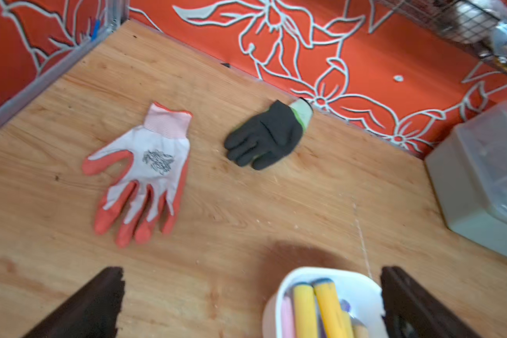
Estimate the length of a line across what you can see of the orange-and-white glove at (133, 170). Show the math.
Real size ≈ 15.8 cm
Endpoints: (124, 246), (140, 125)
Apparent size = √((140 - 124)² + (246 - 125)²) = 122 px
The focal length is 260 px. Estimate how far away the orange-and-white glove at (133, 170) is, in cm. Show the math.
Distance = focal length × real size / apparent size = 260 × 15.8 / 122 = 33.7 cm
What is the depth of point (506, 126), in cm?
51.6
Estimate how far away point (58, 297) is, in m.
0.26
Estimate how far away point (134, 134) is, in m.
0.38
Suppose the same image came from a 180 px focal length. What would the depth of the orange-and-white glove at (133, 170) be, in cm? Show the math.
Distance = focal length × real size / apparent size = 180 × 15.8 / 122 = 23.3 cm
